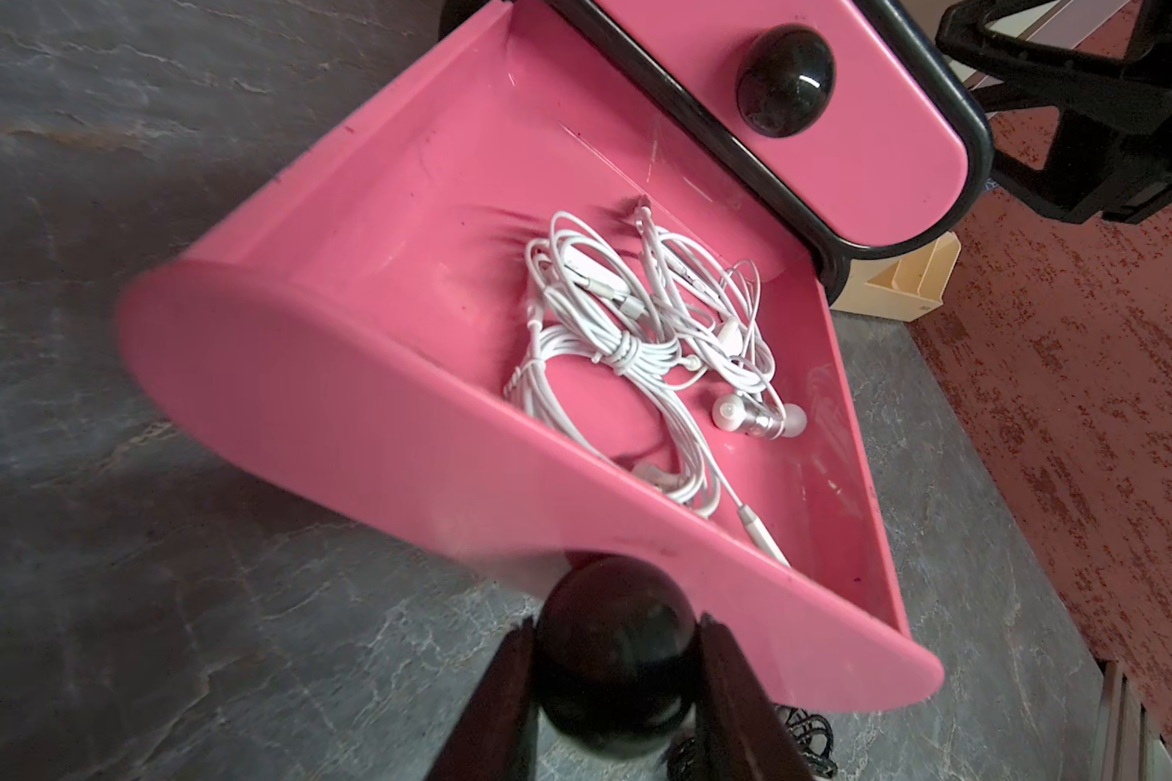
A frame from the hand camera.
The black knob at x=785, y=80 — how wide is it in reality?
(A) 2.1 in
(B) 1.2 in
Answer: B
